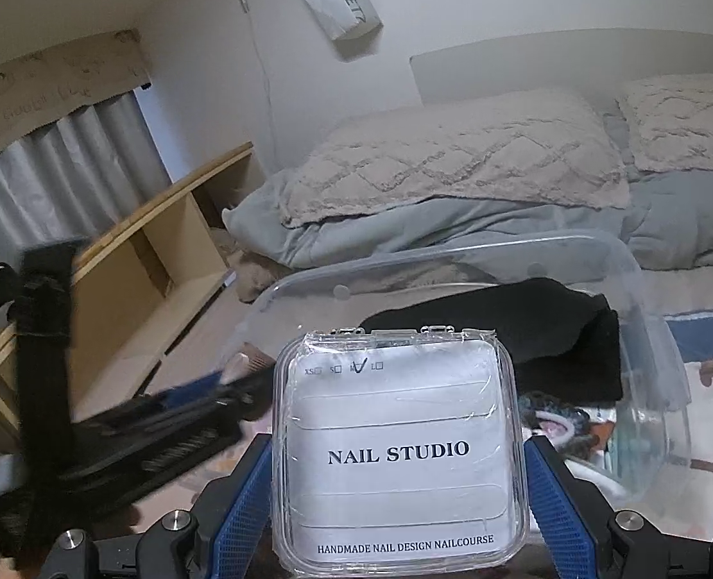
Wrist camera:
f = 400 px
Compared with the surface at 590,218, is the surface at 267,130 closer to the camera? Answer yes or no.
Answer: No
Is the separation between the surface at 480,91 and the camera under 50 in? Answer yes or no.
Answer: Yes
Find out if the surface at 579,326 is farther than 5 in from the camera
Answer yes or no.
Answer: Yes
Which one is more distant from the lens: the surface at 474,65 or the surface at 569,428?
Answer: surface at 474,65
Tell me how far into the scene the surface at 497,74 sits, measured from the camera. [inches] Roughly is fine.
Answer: 35
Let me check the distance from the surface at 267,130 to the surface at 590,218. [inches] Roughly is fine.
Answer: 39
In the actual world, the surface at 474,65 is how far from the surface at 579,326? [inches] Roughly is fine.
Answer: 35
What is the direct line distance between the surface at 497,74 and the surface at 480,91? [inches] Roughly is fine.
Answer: 3
